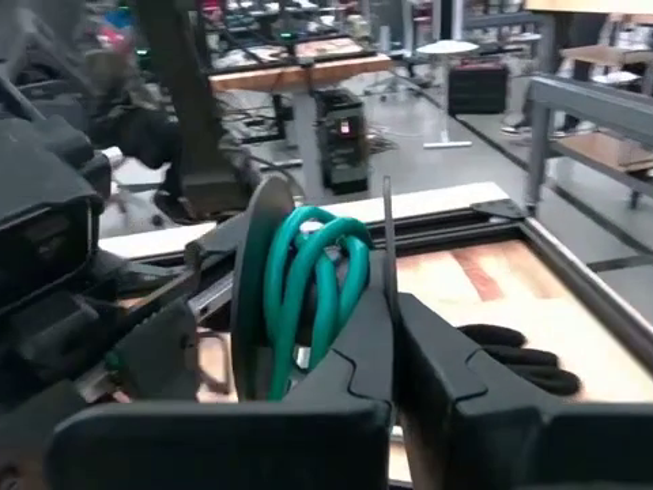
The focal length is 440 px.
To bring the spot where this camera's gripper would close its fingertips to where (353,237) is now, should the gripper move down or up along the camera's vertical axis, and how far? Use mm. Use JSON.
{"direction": "up", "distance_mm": 20}

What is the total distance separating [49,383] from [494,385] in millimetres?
140

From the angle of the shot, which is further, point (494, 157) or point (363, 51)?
point (494, 157)

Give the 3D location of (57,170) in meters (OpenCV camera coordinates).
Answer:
(-0.082, -0.023, 0.137)

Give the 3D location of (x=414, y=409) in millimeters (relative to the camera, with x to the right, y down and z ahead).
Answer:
(17, 31, 81)

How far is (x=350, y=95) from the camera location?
2.816 metres

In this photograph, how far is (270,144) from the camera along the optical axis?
10.664ft

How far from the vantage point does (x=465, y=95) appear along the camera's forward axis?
385.0 centimetres

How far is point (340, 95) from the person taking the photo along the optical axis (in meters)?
2.810

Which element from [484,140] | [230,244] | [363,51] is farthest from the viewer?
[484,140]

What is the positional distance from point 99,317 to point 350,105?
2.742 meters

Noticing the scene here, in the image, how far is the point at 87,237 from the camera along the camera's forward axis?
150 millimetres

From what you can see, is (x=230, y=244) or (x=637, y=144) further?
(x=637, y=144)

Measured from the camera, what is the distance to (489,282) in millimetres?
514

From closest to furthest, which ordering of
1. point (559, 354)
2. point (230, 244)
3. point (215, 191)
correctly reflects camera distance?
1. point (230, 244)
2. point (559, 354)
3. point (215, 191)

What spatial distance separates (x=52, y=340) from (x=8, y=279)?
23mm

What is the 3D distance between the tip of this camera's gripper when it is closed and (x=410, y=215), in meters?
0.560

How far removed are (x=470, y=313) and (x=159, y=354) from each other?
0.383m

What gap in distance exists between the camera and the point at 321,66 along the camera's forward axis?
6.476 feet

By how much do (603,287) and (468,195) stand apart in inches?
11.58

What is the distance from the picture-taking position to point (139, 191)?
9.833 ft

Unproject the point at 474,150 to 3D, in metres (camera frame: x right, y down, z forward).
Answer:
(1.091, -0.696, 3.171)

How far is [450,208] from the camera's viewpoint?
656 mm

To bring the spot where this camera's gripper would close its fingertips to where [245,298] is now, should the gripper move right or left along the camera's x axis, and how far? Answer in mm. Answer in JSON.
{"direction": "left", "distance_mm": 34}

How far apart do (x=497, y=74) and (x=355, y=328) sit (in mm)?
4186

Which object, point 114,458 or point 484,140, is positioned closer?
point 114,458

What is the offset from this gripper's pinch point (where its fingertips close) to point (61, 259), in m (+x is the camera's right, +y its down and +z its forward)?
(-0.102, -0.013, 0.038)
